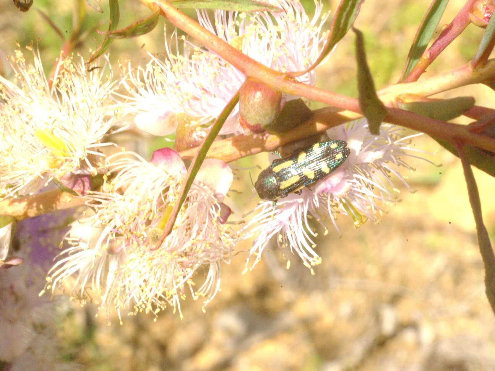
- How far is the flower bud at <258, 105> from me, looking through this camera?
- Approximately 6.9 centimeters.
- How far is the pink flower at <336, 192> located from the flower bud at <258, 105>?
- Approximately 2.4 centimeters.
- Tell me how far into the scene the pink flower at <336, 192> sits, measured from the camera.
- Approximately 8.7 centimeters.
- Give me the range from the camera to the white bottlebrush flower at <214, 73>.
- Approximately 8.7 centimeters.
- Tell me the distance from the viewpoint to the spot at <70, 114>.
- Approximately 8.7 centimeters.
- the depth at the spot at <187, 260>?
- Approximately 8.6 centimeters.
